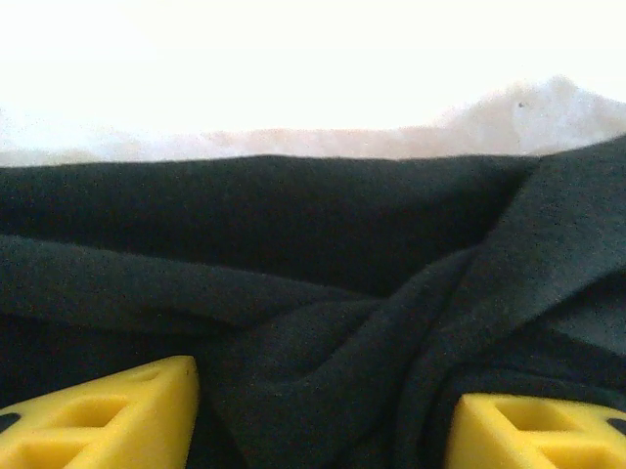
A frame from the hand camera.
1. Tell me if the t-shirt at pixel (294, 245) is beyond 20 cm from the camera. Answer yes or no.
no
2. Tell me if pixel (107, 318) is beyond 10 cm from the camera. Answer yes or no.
no
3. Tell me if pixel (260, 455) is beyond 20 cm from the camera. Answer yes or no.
no
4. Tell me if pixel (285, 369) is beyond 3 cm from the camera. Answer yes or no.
yes
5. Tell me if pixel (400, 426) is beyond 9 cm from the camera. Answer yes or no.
no
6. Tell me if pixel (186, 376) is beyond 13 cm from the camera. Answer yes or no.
no
